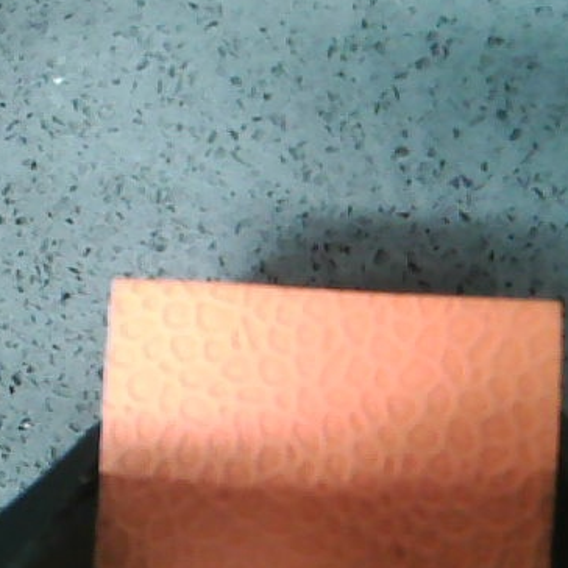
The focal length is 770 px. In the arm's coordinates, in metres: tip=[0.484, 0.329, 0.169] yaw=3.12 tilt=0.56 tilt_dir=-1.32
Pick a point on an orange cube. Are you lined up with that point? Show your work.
Orange cube: at (330, 470)
Spot straight below the gripper: (330, 467)
Offset right in the image ~ 0.004 m
Offset up in the image ~ 0.002 m
Image right, in the arm's axes = (cos(yaw), sin(yaw)) = (cos(3.12), sin(3.12)) = (-1.000, 0.022)
Image up, in the arm's axes = (-sin(yaw), cos(yaw)) = (-0.022, -1.000)
Move = offset right * image right + offset up * image up = 0.004 * (-1.000, 0.022) + 0.002 * (-0.022, -1.000) = (-0.004, -0.002) m
Target = tip + move = (0.484, 0.329) + (-0.004, -0.002) = (0.480, 0.327) m
Distance to move = sqrt((-0.004)**2 + (-0.002)**2) = 0.004 m
Lined up (within 0.02 m)? 0.004 < 0.02, so yes
